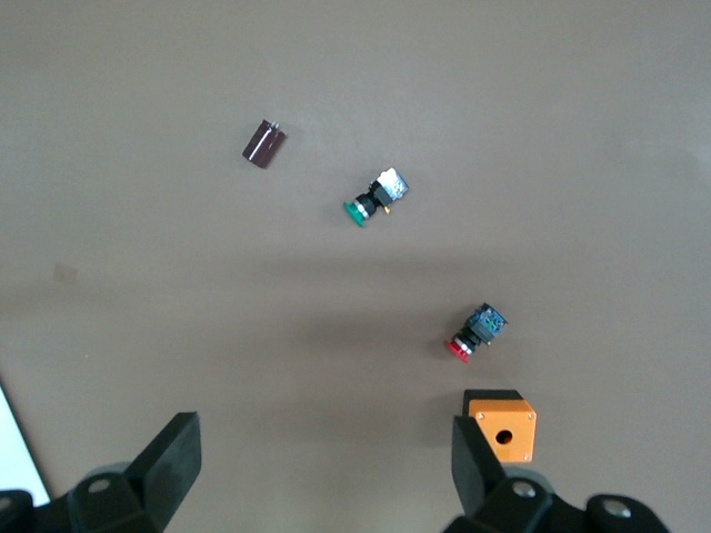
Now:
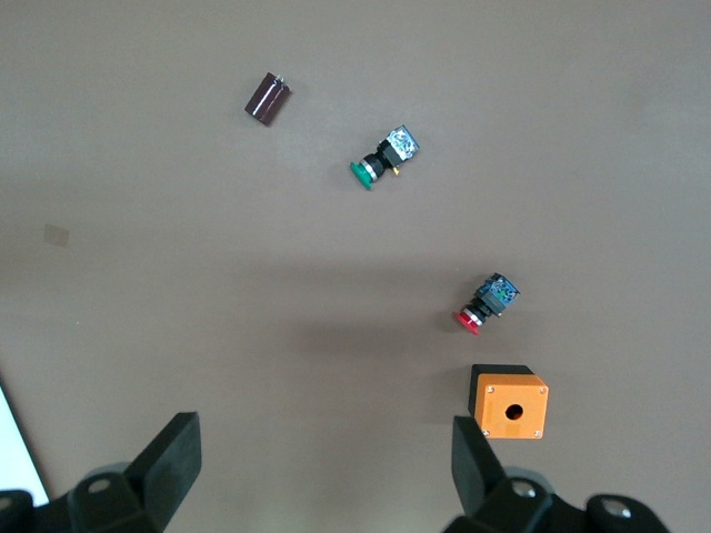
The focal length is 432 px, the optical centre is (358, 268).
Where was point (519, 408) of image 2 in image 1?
[508, 433]
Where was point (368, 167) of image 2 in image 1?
[360, 206]
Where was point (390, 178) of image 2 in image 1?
[382, 216]
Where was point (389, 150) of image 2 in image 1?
[380, 190]
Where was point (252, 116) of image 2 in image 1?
[249, 159]
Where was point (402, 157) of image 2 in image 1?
[392, 196]
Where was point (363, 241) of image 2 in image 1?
[357, 275]
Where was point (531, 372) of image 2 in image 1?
[521, 397]
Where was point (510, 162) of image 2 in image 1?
[496, 198]
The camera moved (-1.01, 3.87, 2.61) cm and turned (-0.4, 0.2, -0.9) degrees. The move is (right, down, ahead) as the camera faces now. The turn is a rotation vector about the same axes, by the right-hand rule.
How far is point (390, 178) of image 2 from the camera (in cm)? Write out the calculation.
Match in image 1: (382, 216)
Lens distortion: small
Without the rotation = (382, 216) rotated by (0.4, -0.2, 0.9) degrees = (381, 213)
Parallax in y = 213 − 178 = 35 px
Pixels from centre = 213 − 268 = -55 px
Depth = (focal length × move down − pixels from centre × move ahead) / parallax = (432 × 3.87 − (-55) × 2.61) / 35 = (1671.84 − (-143.55)) / 35 = 1815.39 / 35 = 51.9 cm
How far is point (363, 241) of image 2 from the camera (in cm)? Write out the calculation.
Match in image 1: (357, 275)
Lens distortion: small
Without the rotation = (357, 275) rotated by (0.4, -0.2, 0.9) degrees = (355, 272)
Parallax in y = 272 − 241 = 31 px
Pixels from centre = 272 − 268 = 4 px
Depth = (focal length × move down − pixels from centre × move ahead) / parallax = (432 × 3.87 − 4 × 2.61) / 31 = (1671.84 − 10.44) / 31 = 1661.4 / 31 = 53.6 cm
